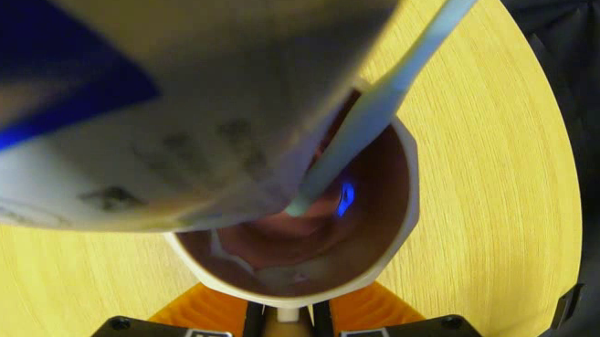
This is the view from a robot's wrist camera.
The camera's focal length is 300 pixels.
**The point at column 493, row 130 or the point at column 384, row 297: which one is farther away from the camera?
Options: the point at column 384, row 297 | the point at column 493, row 130**
the point at column 493, row 130

**In this picture, how far from the camera is the point at column 232, row 336?
Options: 1.6 cm | 3.2 cm | 13.8 cm | 6.7 cm**
6.7 cm

**I want to know how far the point at column 226, row 329 is from the camera.
Options: 4.2 cm | 7.5 cm**
7.5 cm

**Which is nearer to us in this shot, the point at column 189, row 323 or the point at column 483, row 21?
Options: the point at column 483, row 21 | the point at column 189, row 323**
the point at column 189, row 323

**What's the length of the vector from the point at column 483, row 21 to the point at column 493, row 130?
Options: 37.3 cm | 17.3 cm**
17.3 cm

**How far does the point at column 447, row 75 lie from the point of view of this shot?
Options: 77.3 cm | 51.2 cm | 33.9 cm | 22.4 cm**
22.4 cm

**Quick check: how far is the point at column 384, row 297 from the point at column 226, row 329?
Options: 3.6 cm | 5.5 cm**
5.5 cm

